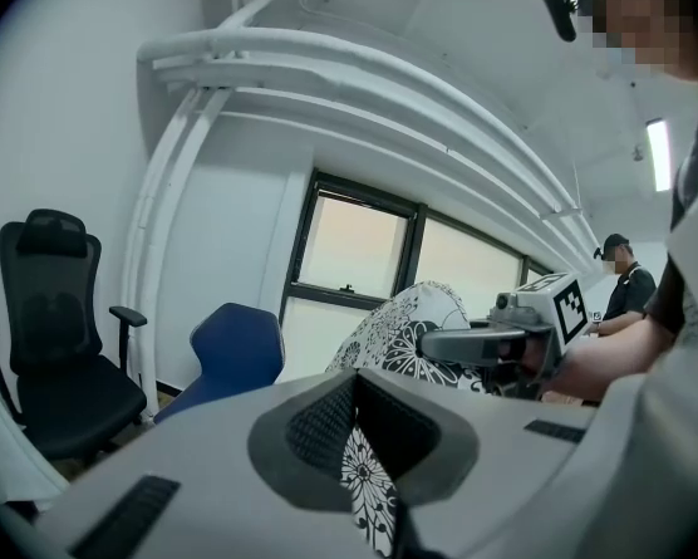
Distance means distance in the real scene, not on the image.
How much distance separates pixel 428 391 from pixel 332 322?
1.380 m

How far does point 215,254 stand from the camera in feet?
3.117

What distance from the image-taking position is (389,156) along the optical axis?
1122 mm

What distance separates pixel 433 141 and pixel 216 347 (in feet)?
5.462

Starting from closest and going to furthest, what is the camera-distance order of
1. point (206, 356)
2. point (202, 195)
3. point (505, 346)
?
point (505, 346) < point (206, 356) < point (202, 195)

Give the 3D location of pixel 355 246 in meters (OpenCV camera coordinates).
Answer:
(0.053, -0.255, 1.458)

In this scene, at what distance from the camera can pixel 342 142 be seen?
1051 mm

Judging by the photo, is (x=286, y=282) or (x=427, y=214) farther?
(x=427, y=214)

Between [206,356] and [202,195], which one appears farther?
[202,195]

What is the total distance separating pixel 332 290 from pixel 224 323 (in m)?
0.766

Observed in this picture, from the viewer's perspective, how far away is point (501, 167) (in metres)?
0.973

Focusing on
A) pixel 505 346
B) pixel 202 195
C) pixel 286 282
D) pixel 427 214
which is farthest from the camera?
pixel 427 214

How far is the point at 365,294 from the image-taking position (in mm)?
1506

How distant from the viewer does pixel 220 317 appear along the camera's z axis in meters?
0.799

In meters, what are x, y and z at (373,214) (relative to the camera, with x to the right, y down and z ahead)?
(0.196, -0.525, 1.460)

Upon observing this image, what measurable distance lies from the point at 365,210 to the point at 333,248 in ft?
1.316

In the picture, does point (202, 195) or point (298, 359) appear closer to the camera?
point (202, 195)

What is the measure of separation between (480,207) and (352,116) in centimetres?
119.4

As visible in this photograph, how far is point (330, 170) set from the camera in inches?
49.77

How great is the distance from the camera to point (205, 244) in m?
0.933

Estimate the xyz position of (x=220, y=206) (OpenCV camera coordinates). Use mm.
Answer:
(-748, -418, 936)

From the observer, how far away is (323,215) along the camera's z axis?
138.3 cm

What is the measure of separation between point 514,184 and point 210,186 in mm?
2073
